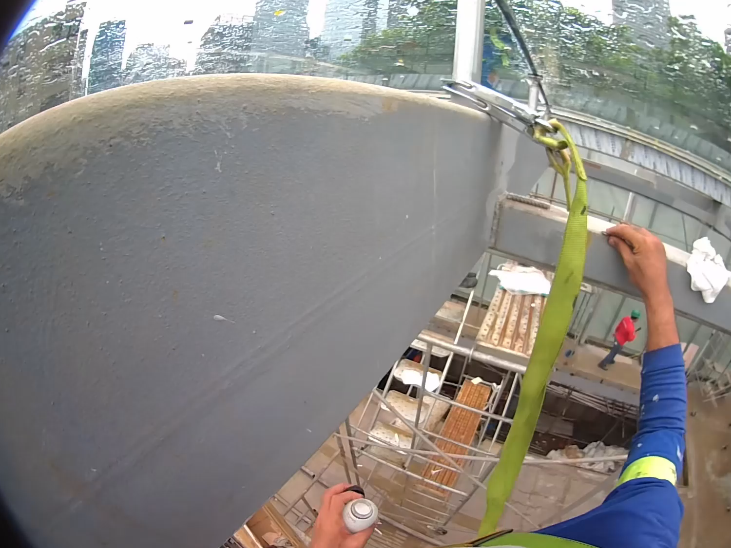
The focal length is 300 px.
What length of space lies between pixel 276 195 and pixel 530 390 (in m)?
0.464

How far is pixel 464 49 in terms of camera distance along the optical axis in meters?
0.357

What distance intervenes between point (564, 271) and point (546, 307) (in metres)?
0.061

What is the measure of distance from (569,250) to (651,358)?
23.0 cm

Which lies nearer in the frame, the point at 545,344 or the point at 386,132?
the point at 386,132

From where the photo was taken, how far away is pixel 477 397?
10.682ft

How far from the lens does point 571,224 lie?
0.983ft

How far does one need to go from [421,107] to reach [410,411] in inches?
104.55

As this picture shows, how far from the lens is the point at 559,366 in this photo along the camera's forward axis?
4893 millimetres

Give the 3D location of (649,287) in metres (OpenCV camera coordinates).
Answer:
(0.409, 0.019, 0.291)

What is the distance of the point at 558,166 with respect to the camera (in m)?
0.335

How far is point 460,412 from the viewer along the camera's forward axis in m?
3.211

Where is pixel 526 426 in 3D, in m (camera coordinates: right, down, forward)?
(0.278, 0.276, 0.428)

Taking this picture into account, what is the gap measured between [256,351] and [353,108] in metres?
0.132

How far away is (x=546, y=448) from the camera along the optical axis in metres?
6.326

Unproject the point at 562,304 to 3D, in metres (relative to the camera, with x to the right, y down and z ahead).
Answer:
(0.266, 0.043, 0.345)

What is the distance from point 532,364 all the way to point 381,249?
347 millimetres

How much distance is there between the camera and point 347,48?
105.8cm

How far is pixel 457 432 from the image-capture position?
9.665ft
